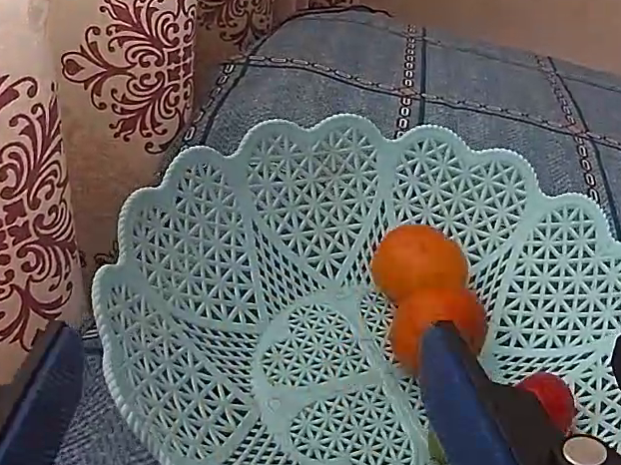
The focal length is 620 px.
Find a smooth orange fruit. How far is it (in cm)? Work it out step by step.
Pixel: (415, 258)
Edges: (370, 270), (461, 249)
Apparent span = sqrt((461 - 370)^2 + (270 - 249)^2) = 93 px
Physical span ≈ 4.0 cm
Distance = focal length * physical span / apparent span = 620 * 4.0 / 93 = 26.7 cm
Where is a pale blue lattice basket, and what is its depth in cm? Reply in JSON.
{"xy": [244, 316], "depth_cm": 24.8}
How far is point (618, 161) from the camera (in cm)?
36.9
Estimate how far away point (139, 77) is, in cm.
36.2
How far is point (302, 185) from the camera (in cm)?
28.2
